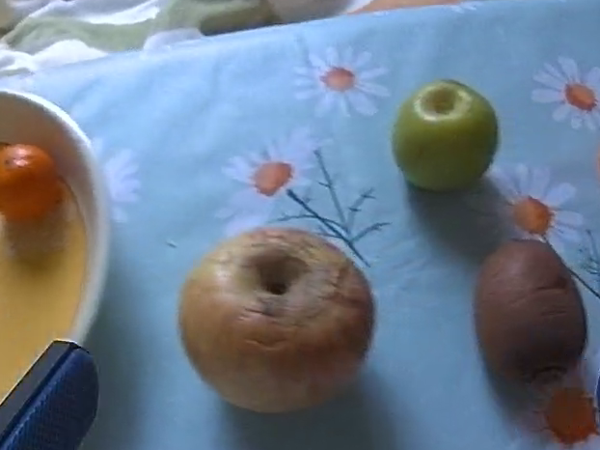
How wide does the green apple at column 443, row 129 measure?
It's about 49 mm across.

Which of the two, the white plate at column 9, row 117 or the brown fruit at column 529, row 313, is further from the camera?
That's the white plate.

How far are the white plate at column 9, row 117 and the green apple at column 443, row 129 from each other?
Approximately 222 mm.

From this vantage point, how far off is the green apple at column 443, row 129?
About 265 mm from the camera.

